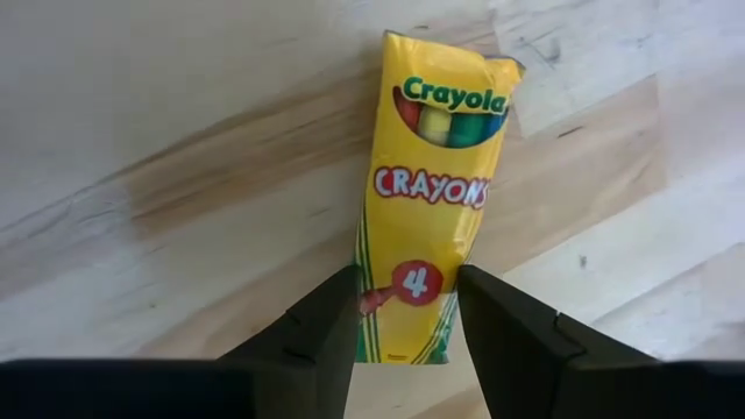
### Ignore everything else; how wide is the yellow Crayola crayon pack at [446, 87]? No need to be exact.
around 3 cm

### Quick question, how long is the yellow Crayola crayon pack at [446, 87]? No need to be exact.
around 8 cm

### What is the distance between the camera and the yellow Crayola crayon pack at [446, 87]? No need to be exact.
around 9 cm

